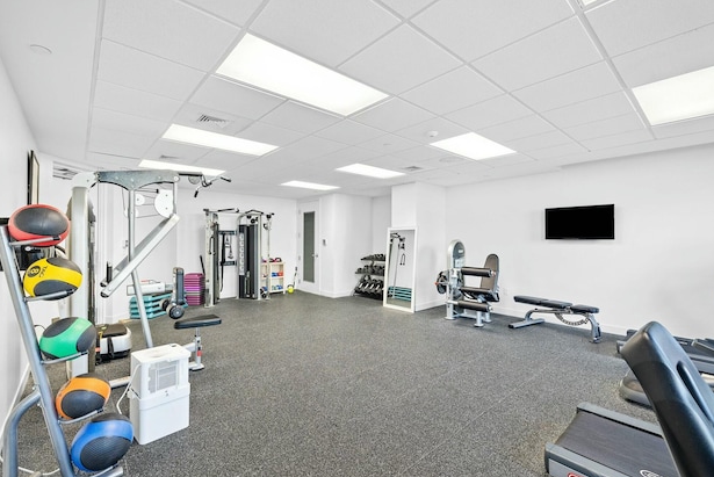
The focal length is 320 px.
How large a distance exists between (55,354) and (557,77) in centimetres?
357

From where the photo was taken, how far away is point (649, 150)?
14.2ft

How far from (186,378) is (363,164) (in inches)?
146

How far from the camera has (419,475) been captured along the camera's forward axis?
1.91 meters

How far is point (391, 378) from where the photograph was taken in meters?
3.25

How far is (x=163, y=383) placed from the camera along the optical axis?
2307 mm

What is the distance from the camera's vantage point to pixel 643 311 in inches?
181

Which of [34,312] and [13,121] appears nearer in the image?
[13,121]

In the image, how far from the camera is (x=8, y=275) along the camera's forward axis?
1492 mm

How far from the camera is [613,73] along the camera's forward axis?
2396 millimetres

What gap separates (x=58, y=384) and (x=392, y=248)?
617 centimetres

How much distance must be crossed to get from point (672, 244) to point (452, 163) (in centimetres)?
310

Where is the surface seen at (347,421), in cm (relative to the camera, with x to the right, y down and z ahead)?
(-7, 139, 247)

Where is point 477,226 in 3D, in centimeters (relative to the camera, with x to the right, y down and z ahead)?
(245, -23, 659)

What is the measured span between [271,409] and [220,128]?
2.76 meters

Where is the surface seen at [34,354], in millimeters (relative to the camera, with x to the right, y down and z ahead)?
(-1519, 547, 1522)

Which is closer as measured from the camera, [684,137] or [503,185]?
[684,137]

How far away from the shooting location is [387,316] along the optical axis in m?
6.03

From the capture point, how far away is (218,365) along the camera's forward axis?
355cm

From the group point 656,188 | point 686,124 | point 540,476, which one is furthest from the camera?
point 656,188

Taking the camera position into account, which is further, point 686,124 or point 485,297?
point 485,297

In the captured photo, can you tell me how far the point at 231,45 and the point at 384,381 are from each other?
305cm

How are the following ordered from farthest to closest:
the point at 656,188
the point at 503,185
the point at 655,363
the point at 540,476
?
the point at 503,185
the point at 656,188
the point at 540,476
the point at 655,363
